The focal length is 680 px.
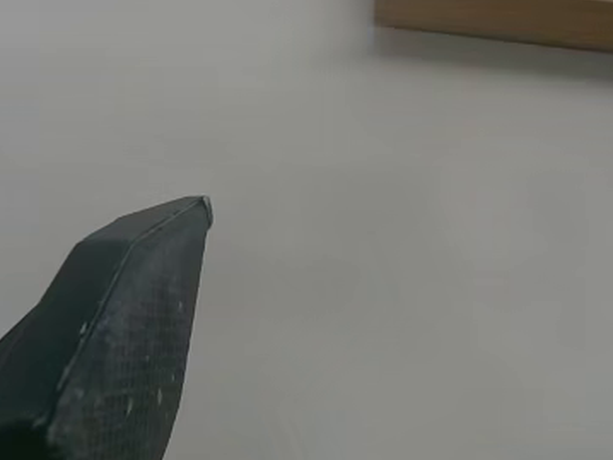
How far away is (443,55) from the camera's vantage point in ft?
0.647

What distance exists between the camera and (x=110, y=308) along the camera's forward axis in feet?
0.225

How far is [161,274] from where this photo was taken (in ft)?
0.270

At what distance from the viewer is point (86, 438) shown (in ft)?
0.210

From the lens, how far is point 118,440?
7.0cm

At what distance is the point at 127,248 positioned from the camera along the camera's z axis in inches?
2.95

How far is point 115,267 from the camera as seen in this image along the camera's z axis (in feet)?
0.236

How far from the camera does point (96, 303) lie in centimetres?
6.8
